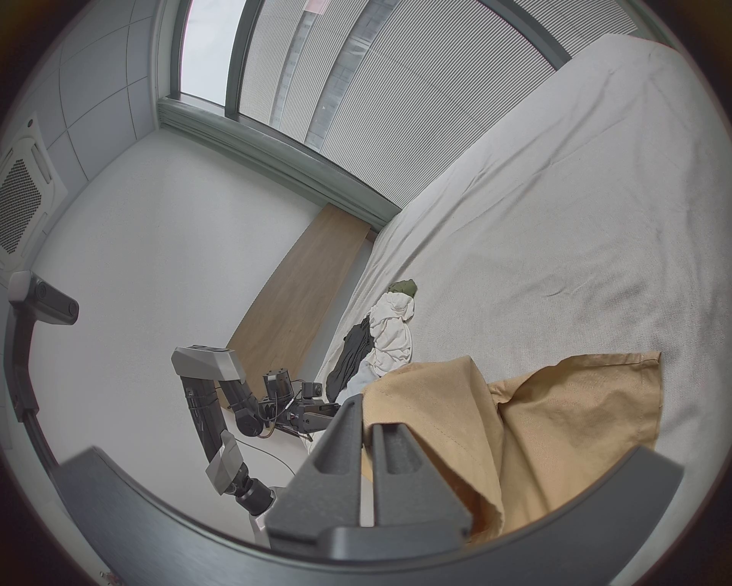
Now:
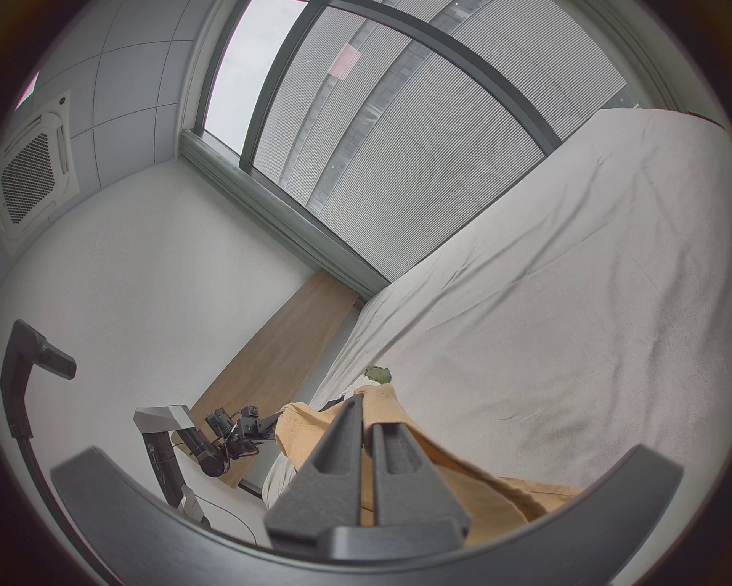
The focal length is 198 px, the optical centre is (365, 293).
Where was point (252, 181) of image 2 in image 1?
[241, 127]
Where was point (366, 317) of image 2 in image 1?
[381, 245]
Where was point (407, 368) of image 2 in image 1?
[434, 274]
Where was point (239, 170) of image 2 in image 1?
[226, 119]
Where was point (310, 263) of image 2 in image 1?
[317, 199]
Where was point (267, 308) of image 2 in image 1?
[279, 250]
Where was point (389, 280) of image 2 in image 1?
[400, 207]
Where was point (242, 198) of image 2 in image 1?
[235, 146]
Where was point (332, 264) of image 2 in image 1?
[339, 196]
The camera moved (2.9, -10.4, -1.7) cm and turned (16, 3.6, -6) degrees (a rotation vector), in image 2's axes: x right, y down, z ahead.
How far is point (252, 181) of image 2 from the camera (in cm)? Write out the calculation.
In image 1: (241, 127)
Lens distortion: too large to triangulate
Estimated depth: about 129.0 cm
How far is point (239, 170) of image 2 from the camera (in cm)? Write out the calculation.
In image 1: (226, 119)
Lens distortion: too large to triangulate
Estimated depth: about 126.3 cm
